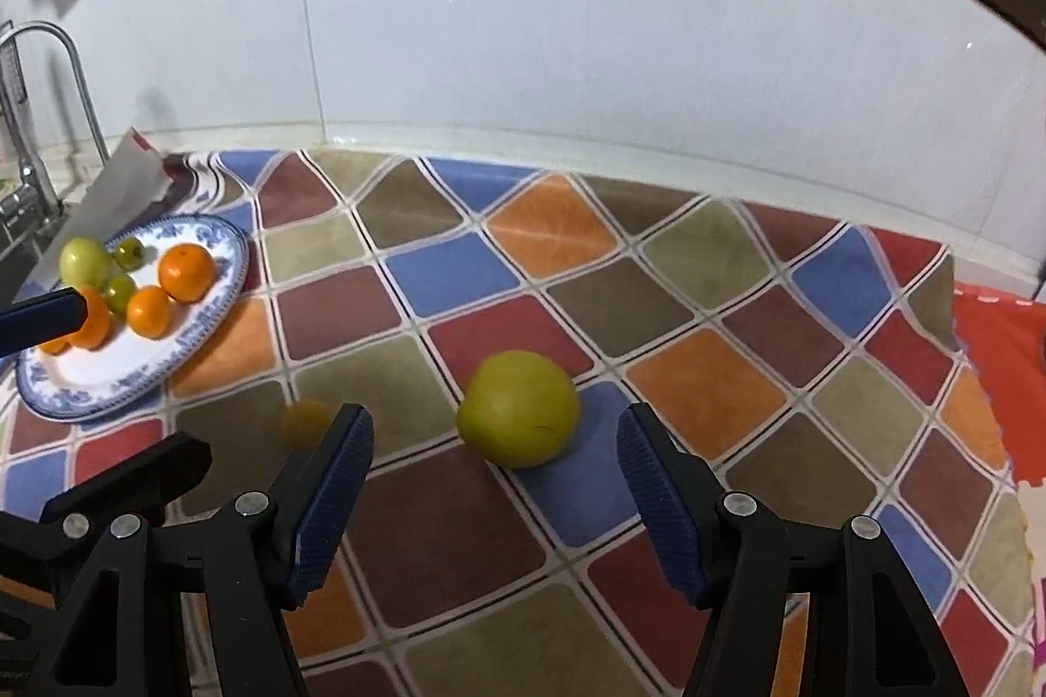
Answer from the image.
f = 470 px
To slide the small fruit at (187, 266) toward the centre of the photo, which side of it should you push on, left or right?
left
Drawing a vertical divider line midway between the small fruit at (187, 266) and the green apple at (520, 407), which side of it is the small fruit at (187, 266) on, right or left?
left
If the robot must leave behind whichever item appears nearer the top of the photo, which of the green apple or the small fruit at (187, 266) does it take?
the green apple
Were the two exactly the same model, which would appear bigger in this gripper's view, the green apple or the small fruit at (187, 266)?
the green apple
